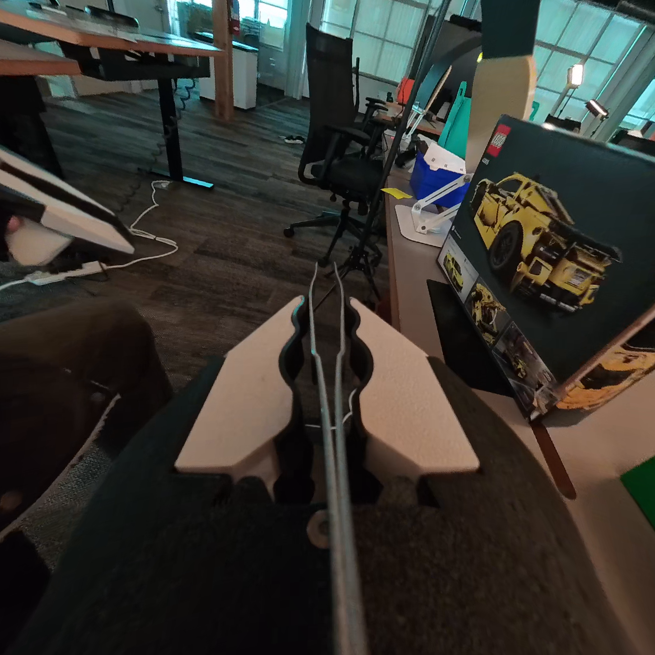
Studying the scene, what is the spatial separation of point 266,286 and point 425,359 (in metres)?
1.525

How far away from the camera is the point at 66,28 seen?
94.8 centimetres

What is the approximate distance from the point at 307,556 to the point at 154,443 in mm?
45

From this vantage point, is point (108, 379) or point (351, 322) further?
point (108, 379)

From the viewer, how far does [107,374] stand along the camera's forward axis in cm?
37.8

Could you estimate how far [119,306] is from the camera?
0.430m

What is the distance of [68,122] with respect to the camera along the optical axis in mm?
2701

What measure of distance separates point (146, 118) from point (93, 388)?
166.84 inches

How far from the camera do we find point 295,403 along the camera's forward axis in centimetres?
7.8

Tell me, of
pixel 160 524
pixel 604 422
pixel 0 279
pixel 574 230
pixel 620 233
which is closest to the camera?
pixel 160 524

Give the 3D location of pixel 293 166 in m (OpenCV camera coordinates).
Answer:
(-0.377, -1.783, 3.240)

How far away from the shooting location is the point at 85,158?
222.6cm

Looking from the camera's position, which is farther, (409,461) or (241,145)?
(241,145)

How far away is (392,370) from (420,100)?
220.5 centimetres

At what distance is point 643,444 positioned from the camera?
36.3cm

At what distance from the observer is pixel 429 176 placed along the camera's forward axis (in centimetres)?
87.2

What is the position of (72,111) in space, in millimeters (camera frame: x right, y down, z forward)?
(-2564, -2172, 2959)
